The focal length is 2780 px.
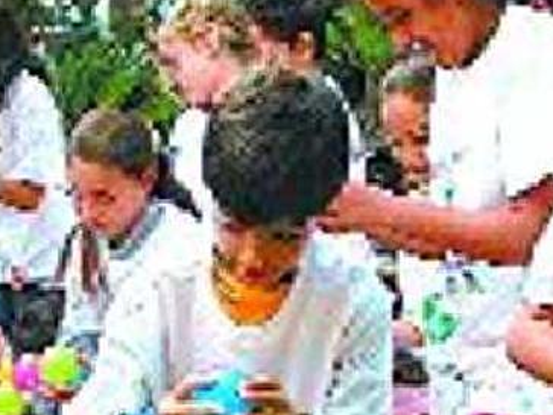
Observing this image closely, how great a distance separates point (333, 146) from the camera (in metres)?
3.94

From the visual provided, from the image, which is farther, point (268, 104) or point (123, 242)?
point (123, 242)

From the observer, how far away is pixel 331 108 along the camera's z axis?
4.00 meters

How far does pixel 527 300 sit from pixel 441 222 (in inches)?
15.9

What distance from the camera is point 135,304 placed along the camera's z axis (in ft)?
13.3

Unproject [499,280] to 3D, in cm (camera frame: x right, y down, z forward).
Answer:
(39, 13, 493)

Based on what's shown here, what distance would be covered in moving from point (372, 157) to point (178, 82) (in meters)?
1.03

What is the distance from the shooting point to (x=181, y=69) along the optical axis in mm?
6597

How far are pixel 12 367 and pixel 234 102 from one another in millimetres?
1764

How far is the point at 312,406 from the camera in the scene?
4.11 metres

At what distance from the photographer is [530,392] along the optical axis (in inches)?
184

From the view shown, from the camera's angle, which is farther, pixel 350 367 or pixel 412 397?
pixel 412 397

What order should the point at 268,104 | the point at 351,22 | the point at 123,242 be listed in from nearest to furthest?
the point at 268,104
the point at 123,242
the point at 351,22

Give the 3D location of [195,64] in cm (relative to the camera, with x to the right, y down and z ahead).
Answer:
(-19, -34, 656)

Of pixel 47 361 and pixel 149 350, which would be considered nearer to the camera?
pixel 149 350

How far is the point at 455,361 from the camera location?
510 cm

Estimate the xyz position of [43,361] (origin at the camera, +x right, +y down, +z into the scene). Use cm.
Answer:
(-46, 30, 548)

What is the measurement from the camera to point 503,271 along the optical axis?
4.91 metres

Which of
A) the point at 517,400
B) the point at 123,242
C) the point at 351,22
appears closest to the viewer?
the point at 517,400

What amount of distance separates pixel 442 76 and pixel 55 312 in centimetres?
335

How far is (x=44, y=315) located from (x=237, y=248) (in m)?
4.32

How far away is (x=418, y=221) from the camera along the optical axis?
452cm

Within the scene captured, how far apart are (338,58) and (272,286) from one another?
8838mm
